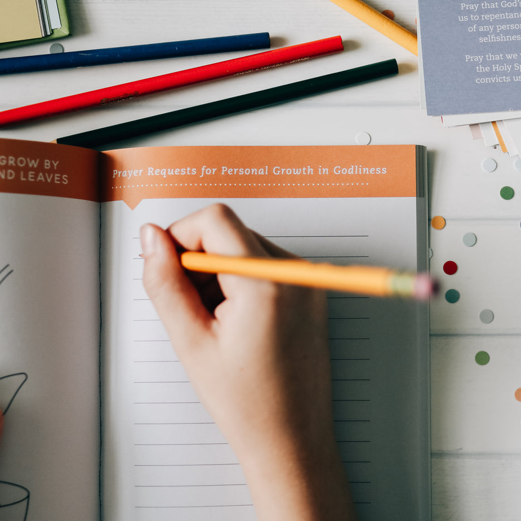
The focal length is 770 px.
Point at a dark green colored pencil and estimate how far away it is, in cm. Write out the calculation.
Position in the image: (230, 105)
Edges: (55, 142), (396, 66)
Apparent size = √((396 − 55)² + (142 − 66)²) = 349 px
Actual size ≈ 15.7 cm
Distance from the camera = focal length × actual size ÷ apparent size = 770 × 15.7 ÷ 349 = 34.6 cm
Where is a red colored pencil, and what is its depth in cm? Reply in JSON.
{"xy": [161, 84], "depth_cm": 35.0}
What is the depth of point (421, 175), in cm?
34.4
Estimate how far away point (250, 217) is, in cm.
33.9
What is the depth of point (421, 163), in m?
0.344
